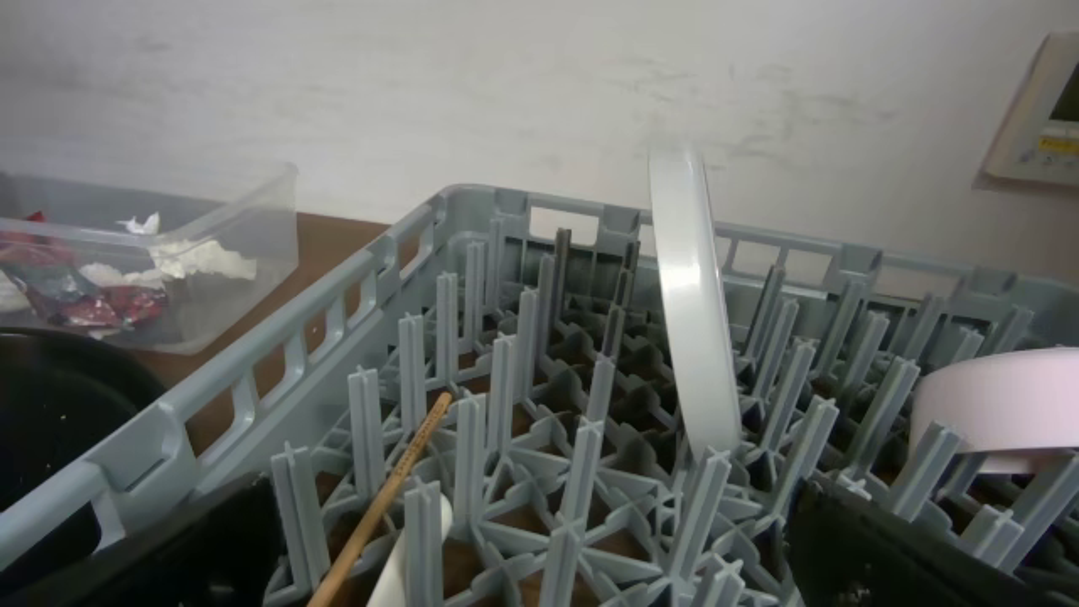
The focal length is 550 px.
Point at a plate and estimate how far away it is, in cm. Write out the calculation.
Pixel: (692, 304)
Opposite edges: (663, 304), (724, 295)
Size in the image = sqrt((724 - 663)^2 + (304 - 295)^2) = 62 px
Physical size: about 2.7 cm
Distance = focal length * physical size / size in the image = 550 * 2.7 / 62 = 24.0 cm
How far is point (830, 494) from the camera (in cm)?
8.4
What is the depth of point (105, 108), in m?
0.629
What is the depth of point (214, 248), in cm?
39.0
